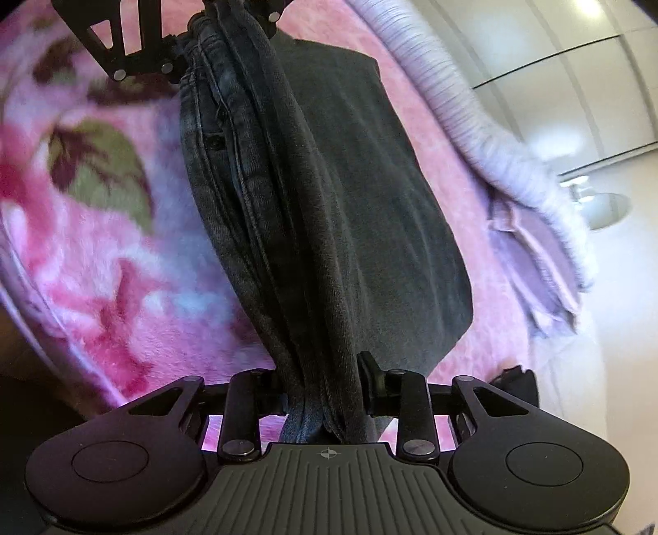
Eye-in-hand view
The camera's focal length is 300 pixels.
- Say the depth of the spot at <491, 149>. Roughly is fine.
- 63 cm
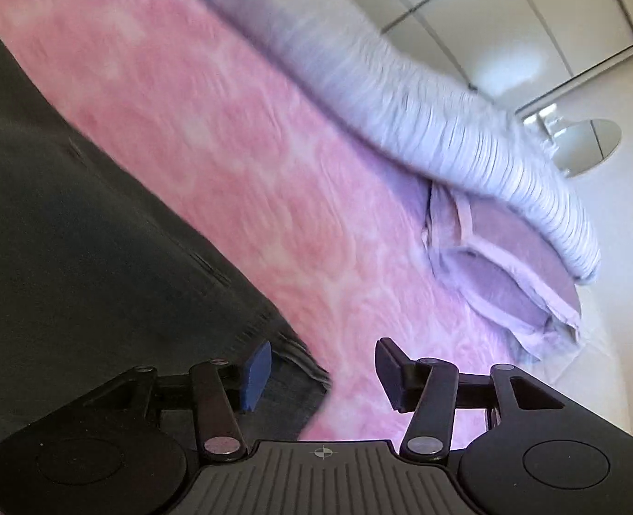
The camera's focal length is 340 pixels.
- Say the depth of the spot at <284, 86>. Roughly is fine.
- 46 cm
